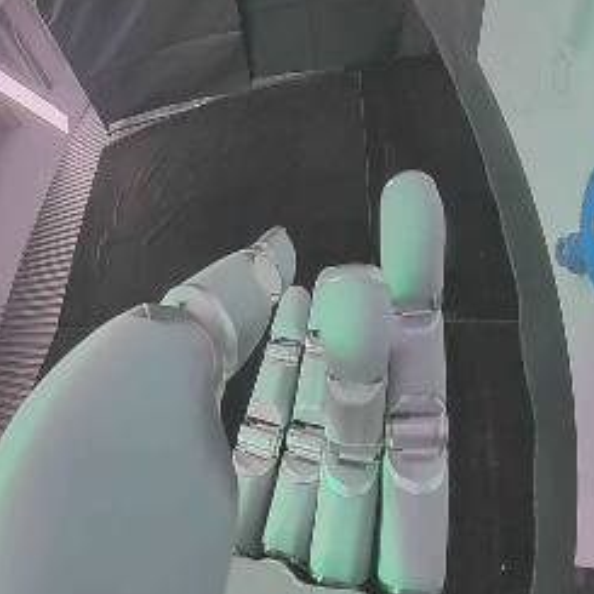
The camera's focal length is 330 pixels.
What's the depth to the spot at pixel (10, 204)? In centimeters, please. 134.5
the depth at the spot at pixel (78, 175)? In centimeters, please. 129.3
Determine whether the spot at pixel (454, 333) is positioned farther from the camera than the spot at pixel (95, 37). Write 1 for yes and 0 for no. 0
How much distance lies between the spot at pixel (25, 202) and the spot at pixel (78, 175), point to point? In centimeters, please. 41.2
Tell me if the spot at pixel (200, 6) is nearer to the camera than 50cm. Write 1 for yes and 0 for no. 0
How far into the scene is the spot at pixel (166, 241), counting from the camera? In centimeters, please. 100.1
